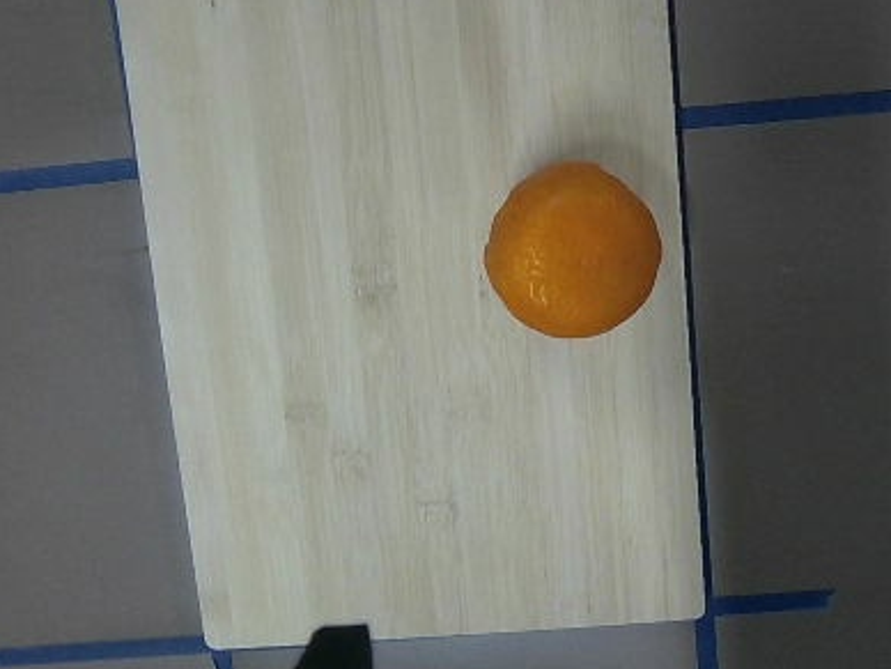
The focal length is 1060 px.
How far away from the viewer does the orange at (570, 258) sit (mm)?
About 414 millimeters from the camera.
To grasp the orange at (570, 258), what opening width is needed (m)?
Probably around 0.069 meters.
